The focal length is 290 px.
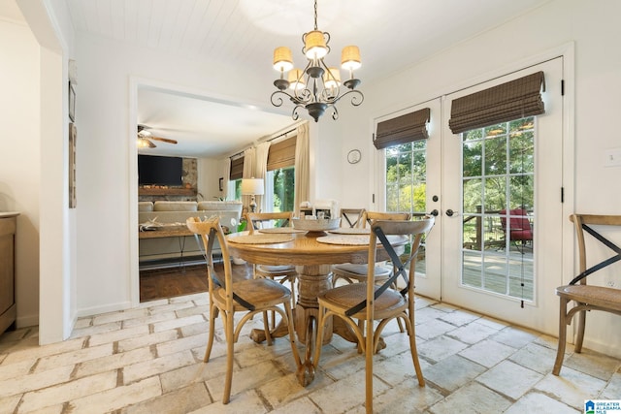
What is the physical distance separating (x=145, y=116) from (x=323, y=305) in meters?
4.89

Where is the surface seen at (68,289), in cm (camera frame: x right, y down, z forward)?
(-180, 61, 214)

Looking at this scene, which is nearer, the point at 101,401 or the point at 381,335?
the point at 101,401

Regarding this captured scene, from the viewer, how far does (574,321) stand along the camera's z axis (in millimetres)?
2025

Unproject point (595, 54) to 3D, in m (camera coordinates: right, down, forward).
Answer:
(1.88, -1.00, 1.91)

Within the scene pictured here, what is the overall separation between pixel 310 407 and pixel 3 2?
330cm

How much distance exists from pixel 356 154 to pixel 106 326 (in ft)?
10.3

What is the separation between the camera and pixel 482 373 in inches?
64.7

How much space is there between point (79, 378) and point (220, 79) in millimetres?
2786

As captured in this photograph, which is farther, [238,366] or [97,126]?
[97,126]

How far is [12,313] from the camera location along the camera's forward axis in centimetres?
214

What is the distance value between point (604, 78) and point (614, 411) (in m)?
1.92

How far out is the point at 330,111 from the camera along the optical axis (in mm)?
3945

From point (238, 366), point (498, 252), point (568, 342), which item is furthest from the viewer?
point (498, 252)

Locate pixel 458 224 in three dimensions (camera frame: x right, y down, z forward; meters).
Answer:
(1.38, 0.16, 2.71)

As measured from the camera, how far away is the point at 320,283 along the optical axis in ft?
6.07

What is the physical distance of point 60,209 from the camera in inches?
78.1

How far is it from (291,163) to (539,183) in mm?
3801

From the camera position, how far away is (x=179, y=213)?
14.4 ft

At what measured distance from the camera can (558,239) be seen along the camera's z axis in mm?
2092

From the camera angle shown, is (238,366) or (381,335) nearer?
(238,366)

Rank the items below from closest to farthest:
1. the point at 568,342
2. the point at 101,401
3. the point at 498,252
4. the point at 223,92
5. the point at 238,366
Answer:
the point at 101,401
the point at 238,366
the point at 568,342
the point at 498,252
the point at 223,92

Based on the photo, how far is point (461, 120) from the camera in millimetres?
2572
